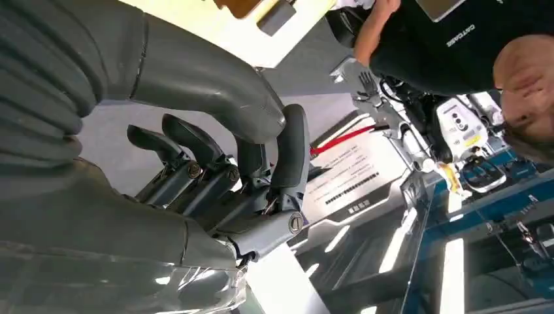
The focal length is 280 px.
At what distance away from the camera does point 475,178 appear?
1936mm
